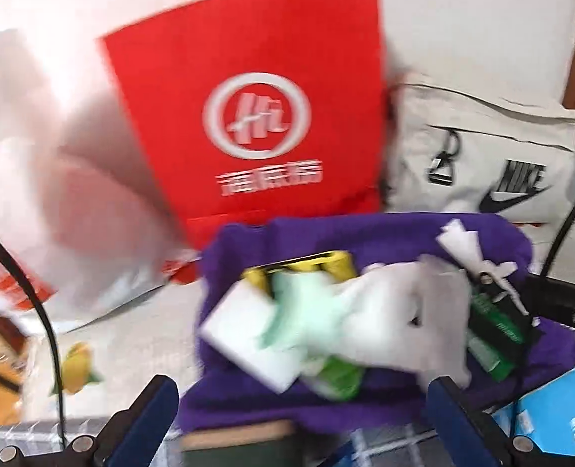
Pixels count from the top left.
how far away is the point at [460, 295] from the camera in this shot
=> Maybe 24.1 cm.
how far away is the point at [411, 212] from the camera in this shot
=> Maybe 32.7 cm.
how far away is the white Nike bag located at [482, 155] from the camera in this shot
=> Maybe 29.2 cm.
